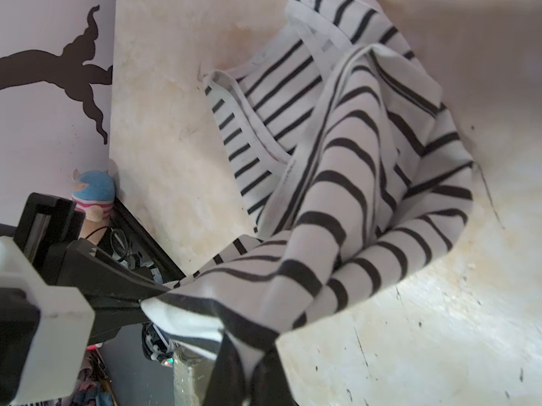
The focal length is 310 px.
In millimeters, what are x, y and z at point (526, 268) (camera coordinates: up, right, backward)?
(-30, 130, -176)

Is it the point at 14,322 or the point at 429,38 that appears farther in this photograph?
the point at 429,38

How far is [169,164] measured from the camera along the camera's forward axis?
1.400ft

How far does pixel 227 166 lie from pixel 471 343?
241mm

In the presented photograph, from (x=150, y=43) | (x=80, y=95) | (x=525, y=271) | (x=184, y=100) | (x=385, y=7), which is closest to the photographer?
(x=525, y=271)

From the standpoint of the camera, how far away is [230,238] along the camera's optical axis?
350mm

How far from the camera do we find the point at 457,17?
0.175m

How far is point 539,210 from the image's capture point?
16.8cm

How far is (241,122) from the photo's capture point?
0.300 meters

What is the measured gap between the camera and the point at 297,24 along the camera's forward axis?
9.63 inches

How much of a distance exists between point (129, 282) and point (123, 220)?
0.401 meters

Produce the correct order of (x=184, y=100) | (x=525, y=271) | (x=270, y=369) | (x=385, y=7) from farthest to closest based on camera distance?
(x=184, y=100), (x=385, y=7), (x=525, y=271), (x=270, y=369)

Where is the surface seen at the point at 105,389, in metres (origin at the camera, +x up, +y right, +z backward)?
(-0.372, -0.358, -0.700)

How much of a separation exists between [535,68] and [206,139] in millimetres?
288

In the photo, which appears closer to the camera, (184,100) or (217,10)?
(217,10)

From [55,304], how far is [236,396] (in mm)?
93

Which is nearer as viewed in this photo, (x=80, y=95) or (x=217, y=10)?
(x=217, y=10)

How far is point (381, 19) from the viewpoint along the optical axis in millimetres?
197

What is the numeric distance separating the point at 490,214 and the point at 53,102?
670 millimetres

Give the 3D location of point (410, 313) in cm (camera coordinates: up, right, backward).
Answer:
(-6.6, 9.0, -22.3)

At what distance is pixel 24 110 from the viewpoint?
52.1 centimetres

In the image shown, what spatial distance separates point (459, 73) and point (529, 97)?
0.112ft

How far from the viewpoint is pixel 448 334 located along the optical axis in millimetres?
209
